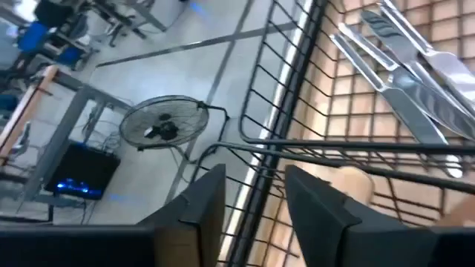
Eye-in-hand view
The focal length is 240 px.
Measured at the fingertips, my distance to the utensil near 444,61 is 25.2 cm.
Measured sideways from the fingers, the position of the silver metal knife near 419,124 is 16.6 cm to the right.
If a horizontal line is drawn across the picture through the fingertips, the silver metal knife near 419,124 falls above it.
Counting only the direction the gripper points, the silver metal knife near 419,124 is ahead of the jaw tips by 12.6 cm.
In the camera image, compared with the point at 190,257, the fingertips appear higher.
